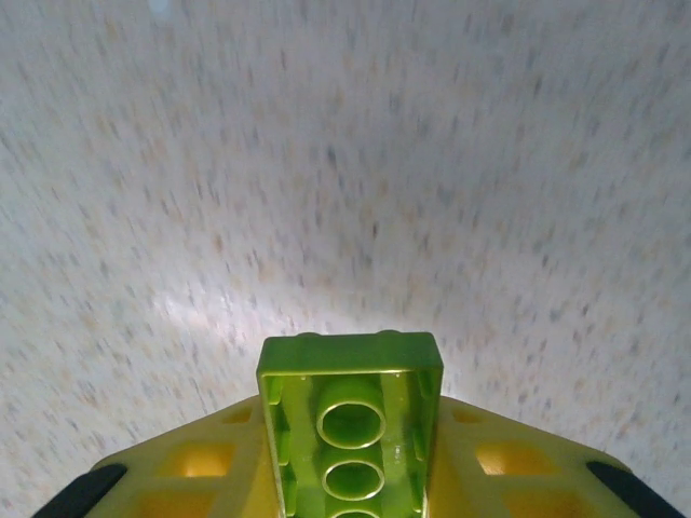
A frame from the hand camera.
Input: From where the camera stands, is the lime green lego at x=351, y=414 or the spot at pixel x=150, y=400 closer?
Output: The lime green lego at x=351, y=414.
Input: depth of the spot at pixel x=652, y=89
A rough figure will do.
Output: About 13 cm.
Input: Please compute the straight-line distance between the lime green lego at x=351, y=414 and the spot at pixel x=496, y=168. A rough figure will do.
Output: About 10 cm.
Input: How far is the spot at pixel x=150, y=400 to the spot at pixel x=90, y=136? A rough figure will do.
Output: About 11 cm.
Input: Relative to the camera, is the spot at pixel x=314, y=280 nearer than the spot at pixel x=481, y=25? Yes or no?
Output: No.
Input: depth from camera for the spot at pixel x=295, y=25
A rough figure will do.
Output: About 13 cm.
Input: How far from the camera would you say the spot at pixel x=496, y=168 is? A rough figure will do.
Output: About 14 cm.
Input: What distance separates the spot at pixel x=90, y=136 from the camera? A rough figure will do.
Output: About 15 cm.
